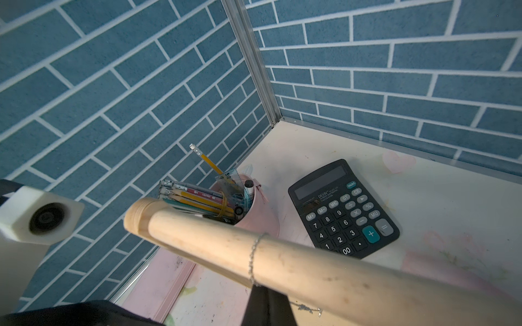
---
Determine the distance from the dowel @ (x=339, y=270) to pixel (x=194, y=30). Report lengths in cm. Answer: Straight-line distance, the dowel @ (x=339, y=270) to pixel (x=194, y=30): 45.5 centimetres.
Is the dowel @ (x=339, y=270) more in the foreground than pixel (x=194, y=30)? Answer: yep
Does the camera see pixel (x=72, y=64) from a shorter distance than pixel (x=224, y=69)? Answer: yep
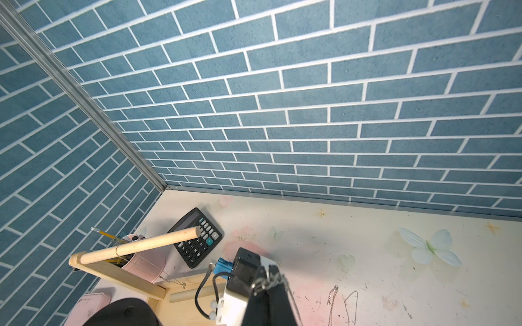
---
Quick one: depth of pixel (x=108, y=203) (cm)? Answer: The distance from the camera to pixel (x=108, y=203) is 64.7 centimetres.
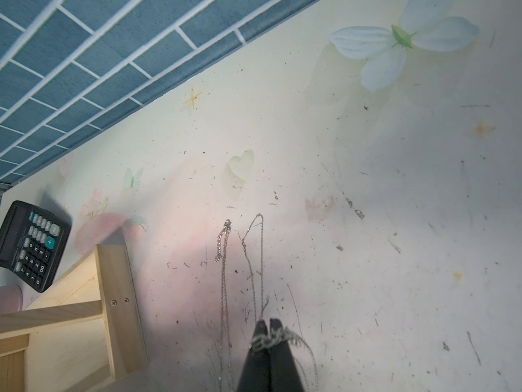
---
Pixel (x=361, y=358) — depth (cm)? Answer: The camera is separated from pixel (x=361, y=358) by 16.8 centimetres.
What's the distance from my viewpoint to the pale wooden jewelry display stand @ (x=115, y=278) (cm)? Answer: In camera coordinates, the pale wooden jewelry display stand @ (x=115, y=278) has a depth of 28.4 centimetres.
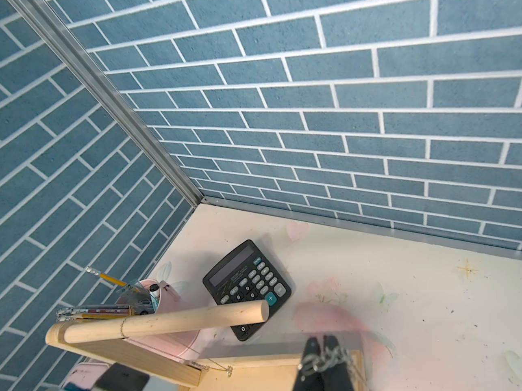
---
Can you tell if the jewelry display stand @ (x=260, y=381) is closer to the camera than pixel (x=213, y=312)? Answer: nope
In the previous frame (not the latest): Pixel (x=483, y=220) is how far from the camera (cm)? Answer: Looking through the camera, pixel (x=483, y=220) is about 15.4 centimetres away.
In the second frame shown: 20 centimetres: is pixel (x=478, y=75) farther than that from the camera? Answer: yep
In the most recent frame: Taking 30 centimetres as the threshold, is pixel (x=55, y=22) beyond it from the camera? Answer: yep
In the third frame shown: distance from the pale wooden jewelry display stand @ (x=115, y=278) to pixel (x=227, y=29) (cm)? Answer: Measured in 3D, the distance from the pale wooden jewelry display stand @ (x=115, y=278) to pixel (x=227, y=29) is 34.2 centimetres.
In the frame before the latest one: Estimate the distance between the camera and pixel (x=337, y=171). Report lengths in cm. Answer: As far as I can tell, pixel (x=337, y=171) is 20.8 centimetres from the camera.
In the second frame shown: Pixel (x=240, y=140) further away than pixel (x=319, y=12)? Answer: yep
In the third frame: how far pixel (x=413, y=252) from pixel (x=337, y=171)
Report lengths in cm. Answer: Pixel (x=413, y=252) and pixel (x=337, y=171) sit about 8.7 centimetres from each other.
